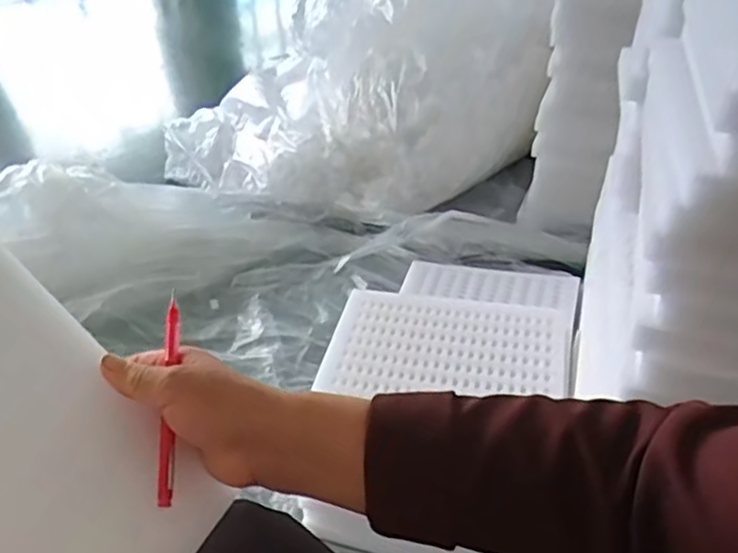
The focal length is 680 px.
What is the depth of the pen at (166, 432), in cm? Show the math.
Edge pixels: (174, 292), (163, 507)
Actual size across the line of sight ≈ 13.2 cm
Size in pixels = √((174 − 163)² + (507 − 292)²) = 215 px
Depth = focal length × actual size ÷ size in pixels = 680 × 13.2 ÷ 215 = 41.7 cm
